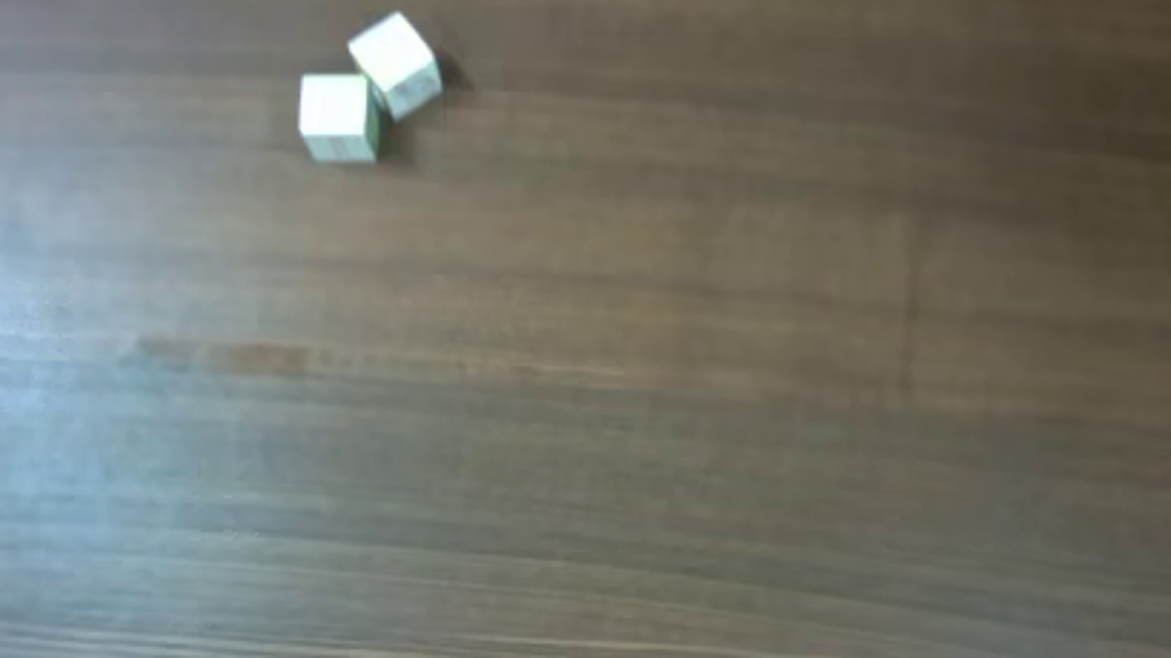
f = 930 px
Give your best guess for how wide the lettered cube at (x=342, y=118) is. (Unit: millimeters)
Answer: 37 millimeters.
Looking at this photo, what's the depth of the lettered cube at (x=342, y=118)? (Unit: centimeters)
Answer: 43.5 centimeters.
